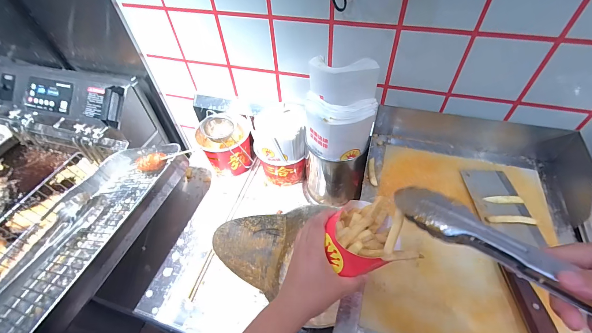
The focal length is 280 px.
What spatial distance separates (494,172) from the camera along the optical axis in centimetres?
52.7

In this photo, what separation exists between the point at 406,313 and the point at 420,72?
16.39 inches

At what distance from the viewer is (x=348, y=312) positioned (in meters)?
0.393

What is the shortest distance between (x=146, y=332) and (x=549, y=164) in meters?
1.237

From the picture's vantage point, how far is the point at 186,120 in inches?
34.78

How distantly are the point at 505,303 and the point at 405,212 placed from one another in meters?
0.231

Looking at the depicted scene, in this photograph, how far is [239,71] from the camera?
0.666m

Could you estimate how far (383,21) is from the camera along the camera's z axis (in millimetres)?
488

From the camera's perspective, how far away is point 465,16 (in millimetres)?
446

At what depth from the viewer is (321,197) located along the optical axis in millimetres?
651

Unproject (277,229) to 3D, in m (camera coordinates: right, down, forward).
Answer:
(-0.037, 0.123, 0.554)

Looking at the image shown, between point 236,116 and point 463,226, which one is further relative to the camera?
point 236,116

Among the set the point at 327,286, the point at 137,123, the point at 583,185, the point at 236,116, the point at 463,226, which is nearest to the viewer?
the point at 463,226

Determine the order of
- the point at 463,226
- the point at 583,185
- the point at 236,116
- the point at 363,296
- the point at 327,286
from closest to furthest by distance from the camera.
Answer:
the point at 463,226 → the point at 327,286 → the point at 363,296 → the point at 583,185 → the point at 236,116

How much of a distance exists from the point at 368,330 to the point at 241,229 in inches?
10.73

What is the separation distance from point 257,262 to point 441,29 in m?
0.518

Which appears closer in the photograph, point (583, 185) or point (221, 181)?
point (583, 185)

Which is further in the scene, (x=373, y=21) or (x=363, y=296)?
(x=373, y=21)

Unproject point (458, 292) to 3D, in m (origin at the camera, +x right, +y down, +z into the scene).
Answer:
(0.230, 0.179, 0.399)

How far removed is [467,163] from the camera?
0.545 metres

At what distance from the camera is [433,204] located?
11.18 inches

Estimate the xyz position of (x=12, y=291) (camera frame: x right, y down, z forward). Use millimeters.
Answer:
(-516, 226, 513)

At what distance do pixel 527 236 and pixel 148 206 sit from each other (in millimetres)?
642
